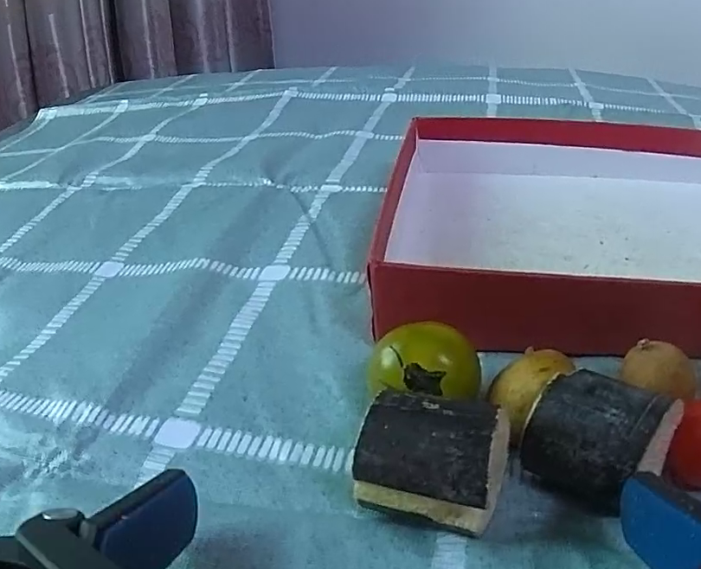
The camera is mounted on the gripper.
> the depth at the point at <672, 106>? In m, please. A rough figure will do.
about 0.53 m
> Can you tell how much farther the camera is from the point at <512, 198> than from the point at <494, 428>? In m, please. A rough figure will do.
about 0.19 m
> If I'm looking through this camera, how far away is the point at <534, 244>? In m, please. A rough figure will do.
about 0.29 m
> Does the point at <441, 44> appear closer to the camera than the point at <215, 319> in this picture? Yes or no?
no
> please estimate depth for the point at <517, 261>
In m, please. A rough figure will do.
about 0.27 m
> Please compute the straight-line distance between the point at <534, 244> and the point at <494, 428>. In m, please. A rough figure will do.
about 0.16 m
